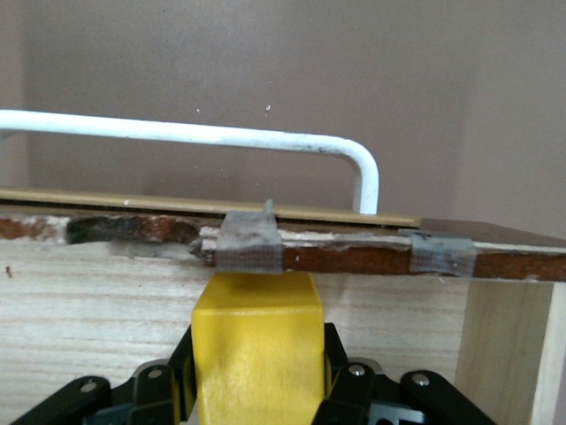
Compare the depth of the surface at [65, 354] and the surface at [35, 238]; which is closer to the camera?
The surface at [35, 238].
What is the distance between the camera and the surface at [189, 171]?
27.3 centimeters.
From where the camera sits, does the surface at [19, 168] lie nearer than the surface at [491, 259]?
No.
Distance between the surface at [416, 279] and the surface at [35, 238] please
15.9 centimeters.
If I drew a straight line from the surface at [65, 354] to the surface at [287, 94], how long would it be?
22.0 centimeters.
